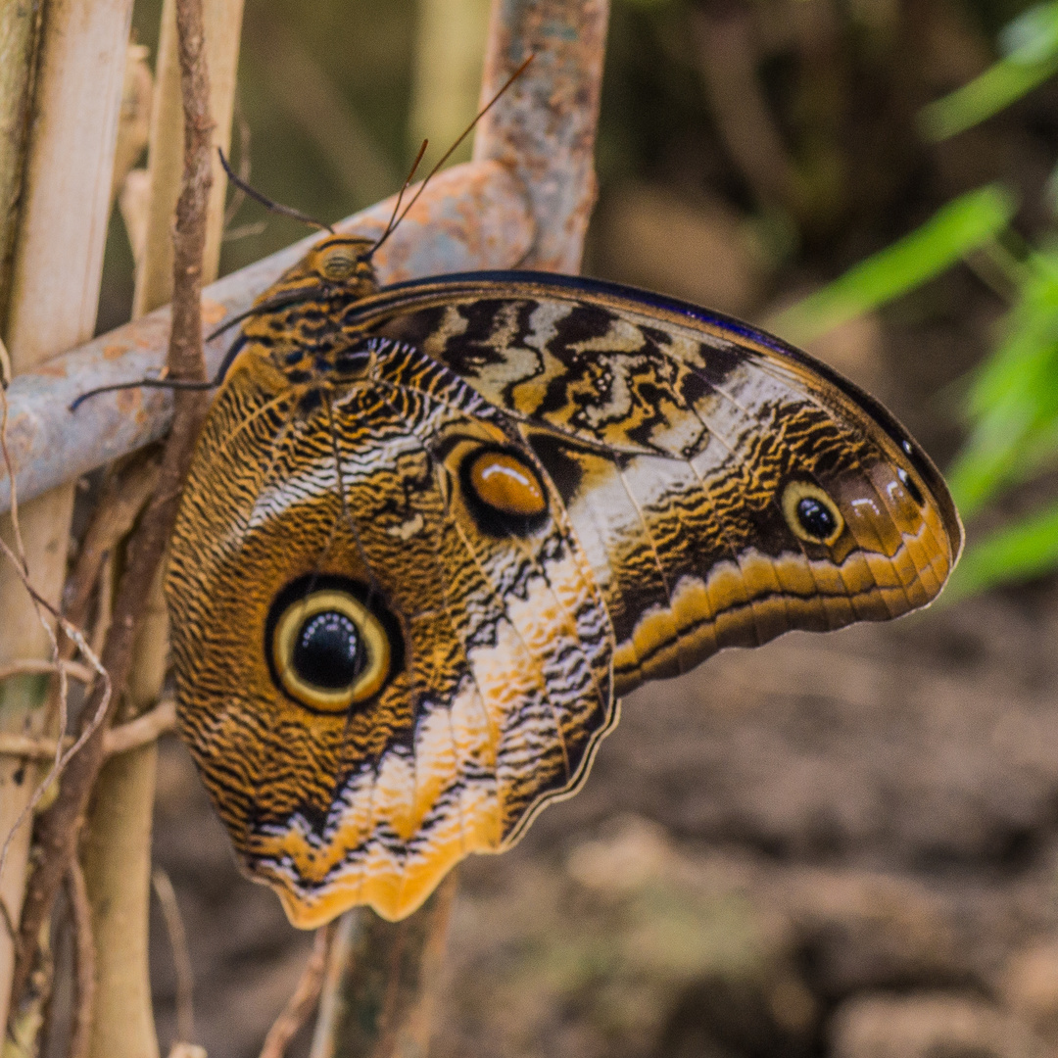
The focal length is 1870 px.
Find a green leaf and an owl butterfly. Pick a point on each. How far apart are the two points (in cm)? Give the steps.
Green leaf: at (901, 264), depth ≈ 25.7 cm
Owl butterfly: at (498, 553), depth ≈ 19.1 cm
Gap in the image plane ≈ 6.7 cm
Depth gap = 25.7 − 19.1 = 6.6 cm
Distance = √(gap in the image plane² + depth gap²) = √(6.7² + 6.6²) = 9.4 cm
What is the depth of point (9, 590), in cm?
16.5
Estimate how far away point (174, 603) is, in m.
0.179
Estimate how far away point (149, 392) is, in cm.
16.3
